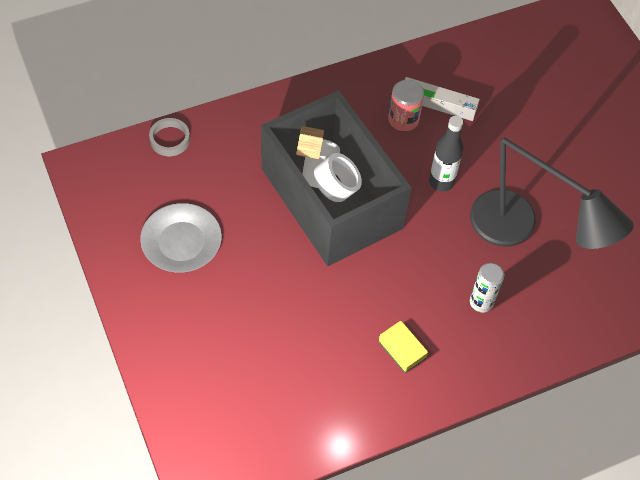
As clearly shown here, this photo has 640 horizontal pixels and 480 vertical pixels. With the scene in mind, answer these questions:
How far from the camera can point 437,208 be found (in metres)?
2.541

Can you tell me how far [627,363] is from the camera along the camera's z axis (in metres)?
3.243

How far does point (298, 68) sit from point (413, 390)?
1721 mm

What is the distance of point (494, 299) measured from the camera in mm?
2367

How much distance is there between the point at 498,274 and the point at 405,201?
10.27 inches

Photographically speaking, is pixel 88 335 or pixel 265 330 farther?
pixel 88 335

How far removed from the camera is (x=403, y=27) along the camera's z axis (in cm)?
386.6

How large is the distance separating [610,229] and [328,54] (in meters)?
1.802

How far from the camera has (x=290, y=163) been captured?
2383 millimetres

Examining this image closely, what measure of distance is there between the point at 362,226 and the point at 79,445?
3.833ft

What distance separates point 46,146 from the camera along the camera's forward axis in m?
3.551

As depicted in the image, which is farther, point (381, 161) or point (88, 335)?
point (88, 335)

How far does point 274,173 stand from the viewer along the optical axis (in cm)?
250.0

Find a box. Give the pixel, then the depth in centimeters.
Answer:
(448, 101), 264.7 centimeters

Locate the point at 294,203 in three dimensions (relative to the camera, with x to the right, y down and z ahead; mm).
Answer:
(-57, -81, 2465)

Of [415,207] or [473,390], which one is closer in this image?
[473,390]

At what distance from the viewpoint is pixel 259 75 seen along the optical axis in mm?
3733

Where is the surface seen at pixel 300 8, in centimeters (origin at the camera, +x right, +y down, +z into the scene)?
(-6.9, -81.4, 389.2)
